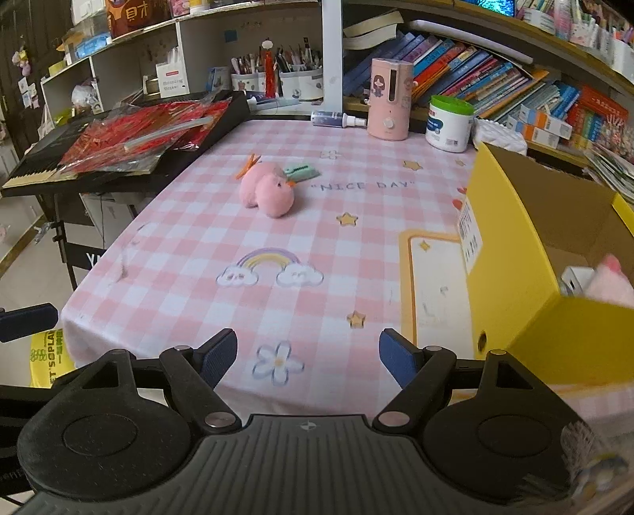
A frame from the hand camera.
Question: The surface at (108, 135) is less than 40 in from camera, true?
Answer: yes

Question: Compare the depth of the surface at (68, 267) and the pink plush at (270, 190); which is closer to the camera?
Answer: the pink plush at (270, 190)

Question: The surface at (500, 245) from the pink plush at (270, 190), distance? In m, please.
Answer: 0.252 m

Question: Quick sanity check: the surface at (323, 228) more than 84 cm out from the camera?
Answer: no

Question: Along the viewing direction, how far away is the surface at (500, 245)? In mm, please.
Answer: 204 mm

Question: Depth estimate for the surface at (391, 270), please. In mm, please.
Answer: 293 mm

